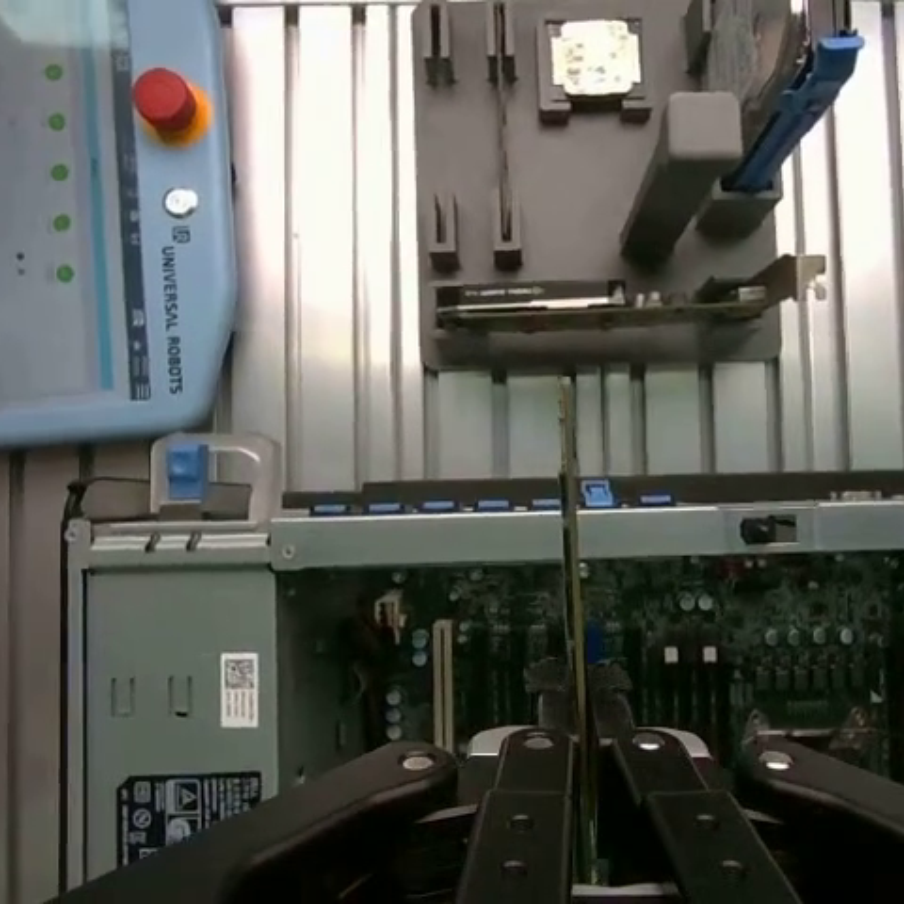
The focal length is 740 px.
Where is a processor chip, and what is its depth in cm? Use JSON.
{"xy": [594, 51], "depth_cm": 41.7}
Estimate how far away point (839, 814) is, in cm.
9.1
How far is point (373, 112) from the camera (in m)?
0.435
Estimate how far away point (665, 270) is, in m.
0.425
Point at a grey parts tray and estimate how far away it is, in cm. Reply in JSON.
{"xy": [577, 170], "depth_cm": 42.7}
